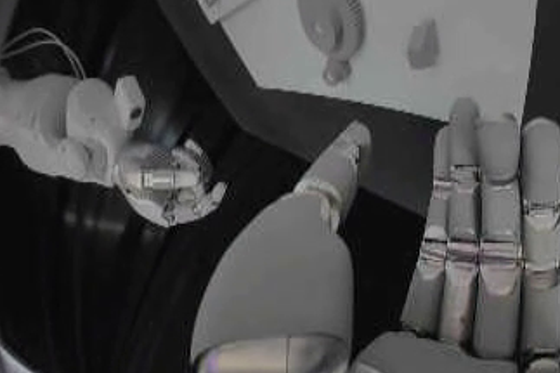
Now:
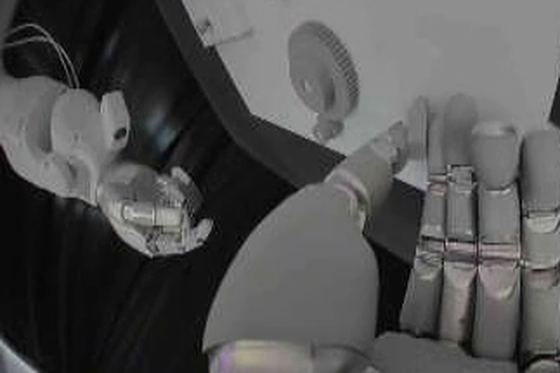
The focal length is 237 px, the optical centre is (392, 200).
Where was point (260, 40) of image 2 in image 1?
[269, 1]
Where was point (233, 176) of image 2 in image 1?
[239, 163]
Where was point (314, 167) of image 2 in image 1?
[322, 128]
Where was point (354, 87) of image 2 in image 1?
[361, 24]
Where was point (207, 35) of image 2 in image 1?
[213, 8]
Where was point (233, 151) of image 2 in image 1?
[237, 139]
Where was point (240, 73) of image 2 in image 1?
[246, 44]
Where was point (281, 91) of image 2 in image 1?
[289, 49]
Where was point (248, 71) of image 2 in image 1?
[255, 39]
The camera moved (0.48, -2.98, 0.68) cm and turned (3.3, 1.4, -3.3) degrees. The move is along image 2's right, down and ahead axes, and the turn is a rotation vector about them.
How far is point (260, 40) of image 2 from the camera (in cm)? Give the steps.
Same point in image 1: (269, 1)
Lens distortion: too large to triangulate
Estimated depth ≈ 16.2 cm
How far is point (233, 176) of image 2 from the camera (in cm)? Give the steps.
Same point in image 1: (239, 163)
Lens distortion: too large to triangulate
Estimated depth ≈ 80.9 cm
